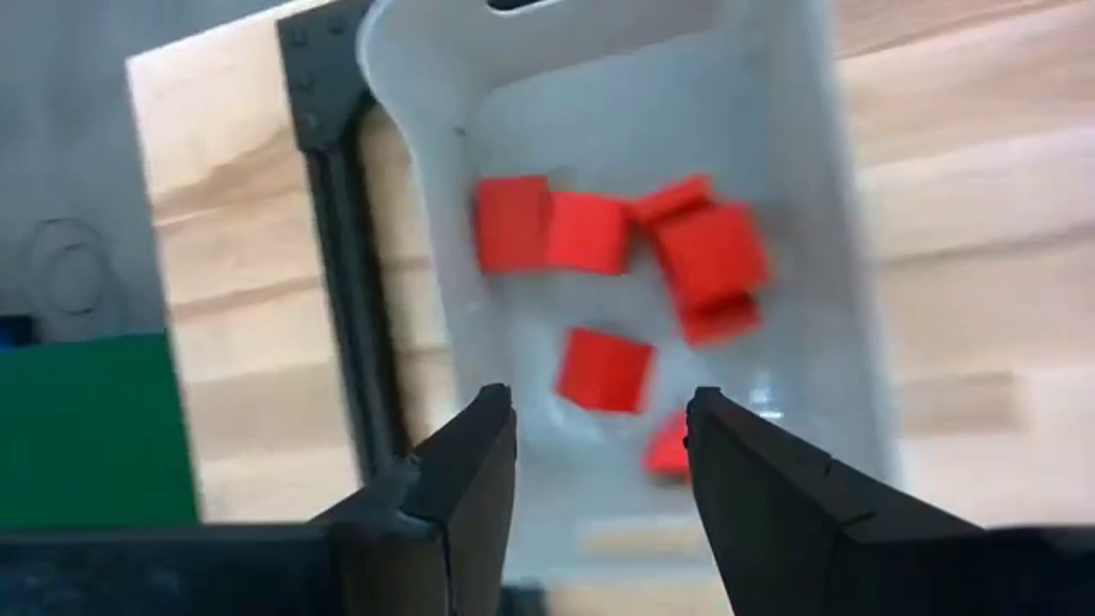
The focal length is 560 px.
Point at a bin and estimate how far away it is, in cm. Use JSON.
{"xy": [618, 94], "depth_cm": 23.9}
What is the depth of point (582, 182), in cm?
24.5
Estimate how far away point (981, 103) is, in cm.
21.0
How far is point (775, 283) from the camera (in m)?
0.23
